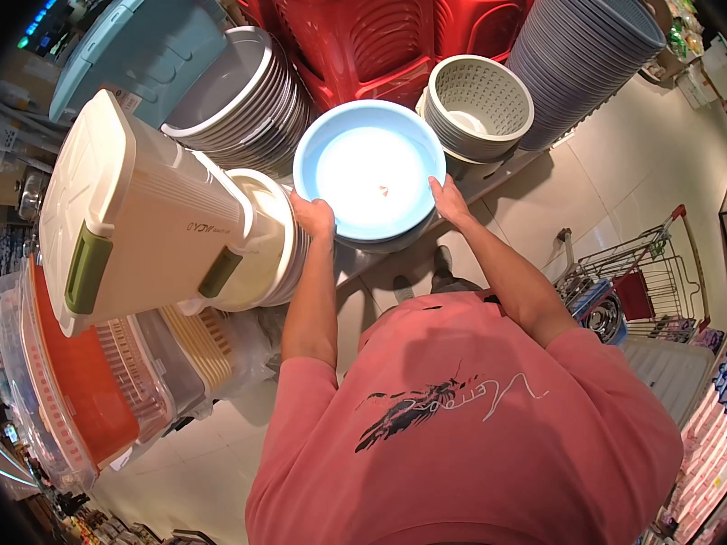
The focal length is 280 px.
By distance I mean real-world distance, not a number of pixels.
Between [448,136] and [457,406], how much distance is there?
1.867ft

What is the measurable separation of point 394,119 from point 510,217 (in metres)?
1.110

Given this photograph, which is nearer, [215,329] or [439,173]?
[439,173]

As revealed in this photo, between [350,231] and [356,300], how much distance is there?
35.85 inches

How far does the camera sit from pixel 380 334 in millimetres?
421

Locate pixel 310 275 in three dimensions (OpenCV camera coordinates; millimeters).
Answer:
(-87, 5, 451)

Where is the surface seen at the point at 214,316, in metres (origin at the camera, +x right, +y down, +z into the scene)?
(-0.425, 0.121, 0.703)

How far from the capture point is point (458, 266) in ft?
4.534

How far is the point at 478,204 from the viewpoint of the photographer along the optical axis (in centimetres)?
142.3

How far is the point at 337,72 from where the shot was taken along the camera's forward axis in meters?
0.521

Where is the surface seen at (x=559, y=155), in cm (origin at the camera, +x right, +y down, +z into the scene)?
(122.3, -74.9, 131.7)

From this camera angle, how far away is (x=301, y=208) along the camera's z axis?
0.546 metres

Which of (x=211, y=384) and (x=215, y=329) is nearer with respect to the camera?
(x=211, y=384)

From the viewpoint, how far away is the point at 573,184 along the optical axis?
1.315 meters

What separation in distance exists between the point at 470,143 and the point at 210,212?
1.792 ft

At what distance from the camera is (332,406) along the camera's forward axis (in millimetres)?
281

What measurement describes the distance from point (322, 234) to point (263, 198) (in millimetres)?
261

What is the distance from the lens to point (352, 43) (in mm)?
423

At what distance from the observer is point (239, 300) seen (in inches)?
22.86

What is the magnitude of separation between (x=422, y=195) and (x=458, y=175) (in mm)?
317
